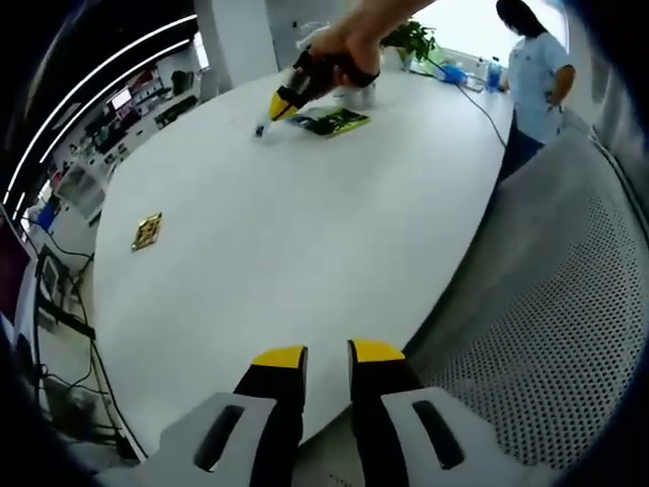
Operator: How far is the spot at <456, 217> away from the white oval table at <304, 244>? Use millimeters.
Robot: about 165mm
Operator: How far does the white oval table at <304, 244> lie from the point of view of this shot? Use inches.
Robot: about 8.1in
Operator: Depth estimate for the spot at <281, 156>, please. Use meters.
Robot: about 0.303m
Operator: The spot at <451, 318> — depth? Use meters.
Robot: about 0.150m
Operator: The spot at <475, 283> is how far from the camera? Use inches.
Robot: about 6.4in
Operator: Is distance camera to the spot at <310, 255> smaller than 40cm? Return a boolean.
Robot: true
